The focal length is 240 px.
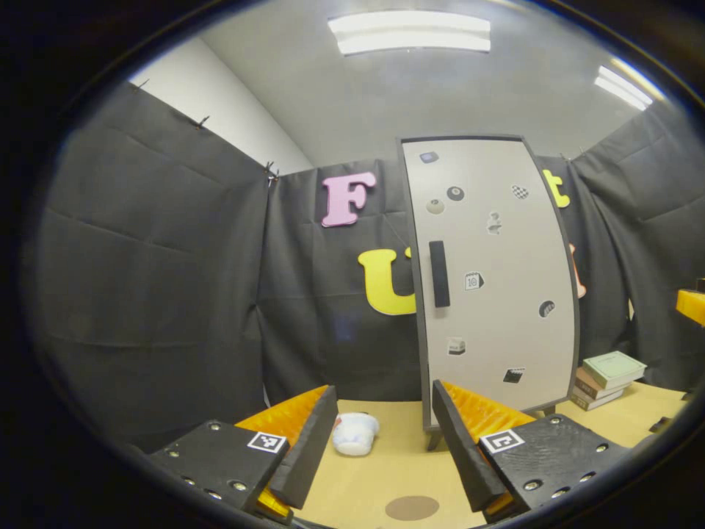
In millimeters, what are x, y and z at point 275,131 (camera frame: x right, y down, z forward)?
(-931, -1687, 2156)

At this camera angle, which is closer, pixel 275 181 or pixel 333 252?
pixel 333 252

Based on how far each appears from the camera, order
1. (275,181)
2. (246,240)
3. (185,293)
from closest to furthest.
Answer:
(185,293)
(246,240)
(275,181)

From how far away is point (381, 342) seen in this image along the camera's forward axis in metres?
0.98

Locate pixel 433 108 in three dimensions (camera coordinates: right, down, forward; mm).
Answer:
(803, -1948, 1913)

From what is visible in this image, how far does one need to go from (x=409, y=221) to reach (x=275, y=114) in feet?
8.66

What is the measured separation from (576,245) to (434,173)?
97.1 centimetres

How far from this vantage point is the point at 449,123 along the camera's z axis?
2.08m

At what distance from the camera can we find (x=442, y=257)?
18.46 inches

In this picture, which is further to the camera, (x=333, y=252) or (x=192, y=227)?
(x=333, y=252)

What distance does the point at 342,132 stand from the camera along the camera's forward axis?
8.177ft

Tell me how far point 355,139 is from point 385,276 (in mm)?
2442

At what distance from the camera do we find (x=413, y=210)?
21.29 inches

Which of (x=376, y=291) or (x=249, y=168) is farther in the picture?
(x=249, y=168)

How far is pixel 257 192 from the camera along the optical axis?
1.28m

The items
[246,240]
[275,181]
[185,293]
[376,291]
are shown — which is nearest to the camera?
[185,293]

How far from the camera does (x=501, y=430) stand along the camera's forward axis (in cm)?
6.4

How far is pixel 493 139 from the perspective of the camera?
524 millimetres

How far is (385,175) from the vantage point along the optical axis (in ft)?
4.07

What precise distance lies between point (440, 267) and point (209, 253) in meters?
0.95

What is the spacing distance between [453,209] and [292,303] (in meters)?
0.87

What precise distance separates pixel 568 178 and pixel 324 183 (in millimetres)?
1584

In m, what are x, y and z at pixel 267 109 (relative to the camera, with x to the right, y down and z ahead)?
(-1.037, -1.959, 1.984)
